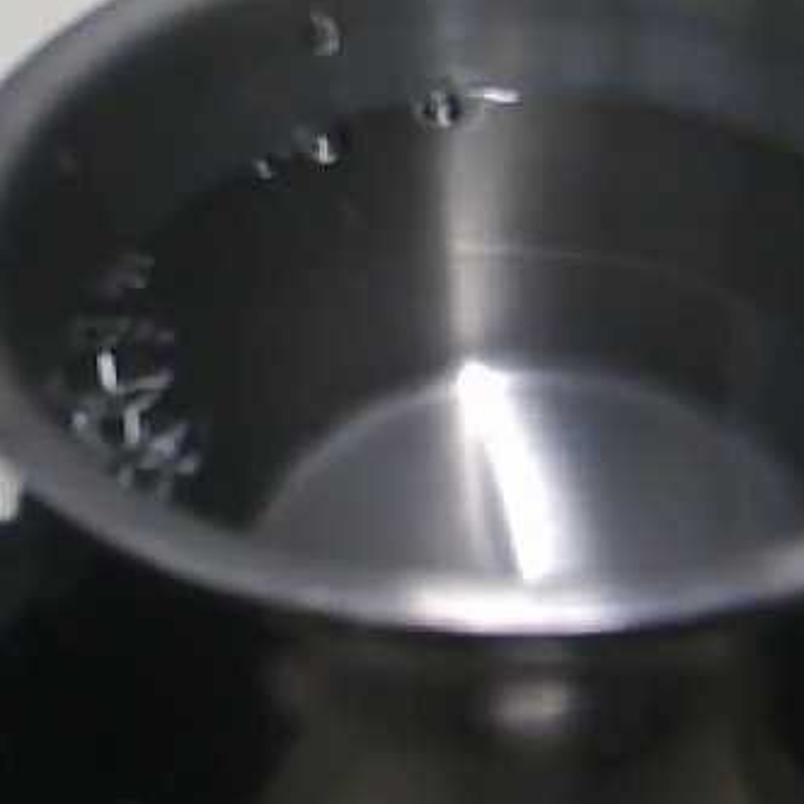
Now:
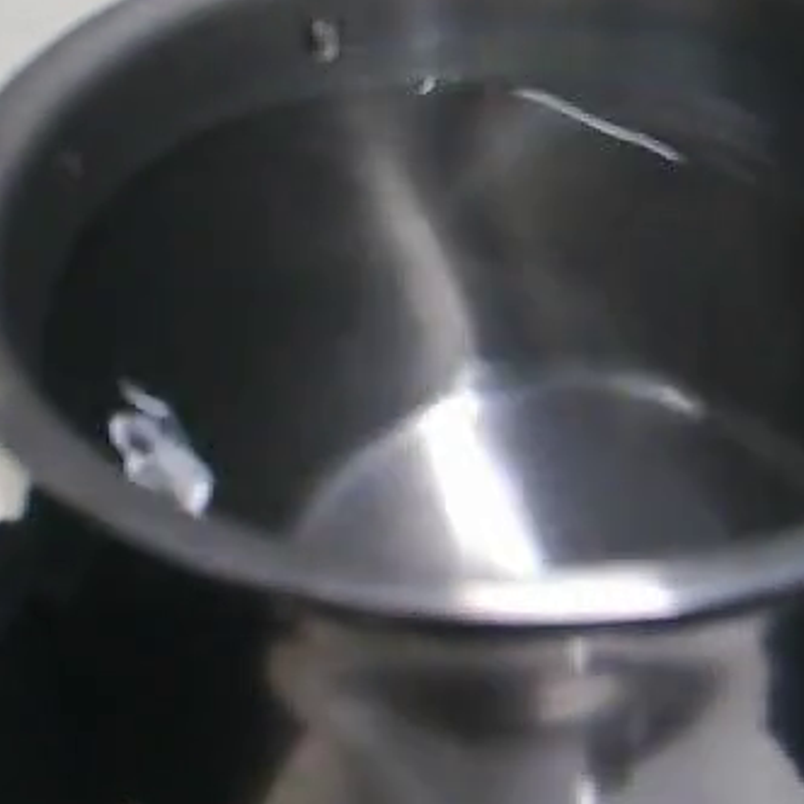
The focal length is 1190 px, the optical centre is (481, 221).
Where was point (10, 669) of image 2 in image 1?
on the gripper
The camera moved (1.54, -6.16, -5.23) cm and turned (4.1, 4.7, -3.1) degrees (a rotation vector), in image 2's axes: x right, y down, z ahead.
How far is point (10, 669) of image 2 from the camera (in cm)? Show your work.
Same point in image 1: it moves with the camera, so can't triangulate
Estimated depth ≈ 7.9 cm
